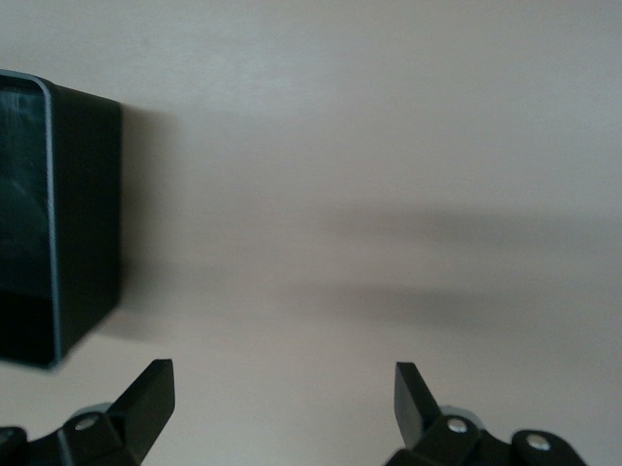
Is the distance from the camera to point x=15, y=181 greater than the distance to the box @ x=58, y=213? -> Yes
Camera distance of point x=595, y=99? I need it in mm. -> Roughly 314 mm
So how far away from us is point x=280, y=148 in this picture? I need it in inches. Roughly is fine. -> Roughly 14 in
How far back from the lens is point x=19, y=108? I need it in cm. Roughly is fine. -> Roughly 36 cm
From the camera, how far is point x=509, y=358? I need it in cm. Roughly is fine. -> Roughly 37 cm
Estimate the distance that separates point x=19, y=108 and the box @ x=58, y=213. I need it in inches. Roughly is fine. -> Roughly 6 in
